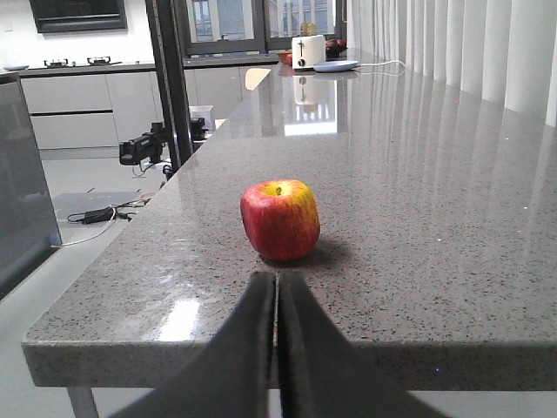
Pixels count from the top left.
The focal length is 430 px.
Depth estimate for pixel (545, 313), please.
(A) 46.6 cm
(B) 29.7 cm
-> (B) 29.7 cm
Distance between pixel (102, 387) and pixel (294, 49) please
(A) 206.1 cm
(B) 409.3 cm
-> (A) 206.1 cm
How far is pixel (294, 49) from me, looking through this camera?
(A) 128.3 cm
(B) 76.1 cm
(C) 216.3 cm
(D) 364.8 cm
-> (C) 216.3 cm
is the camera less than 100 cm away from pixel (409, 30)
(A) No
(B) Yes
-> (A) No
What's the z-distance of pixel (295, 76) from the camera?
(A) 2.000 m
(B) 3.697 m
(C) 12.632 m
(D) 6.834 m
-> (A) 2.000 m
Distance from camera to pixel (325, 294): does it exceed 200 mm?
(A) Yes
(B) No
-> (A) Yes
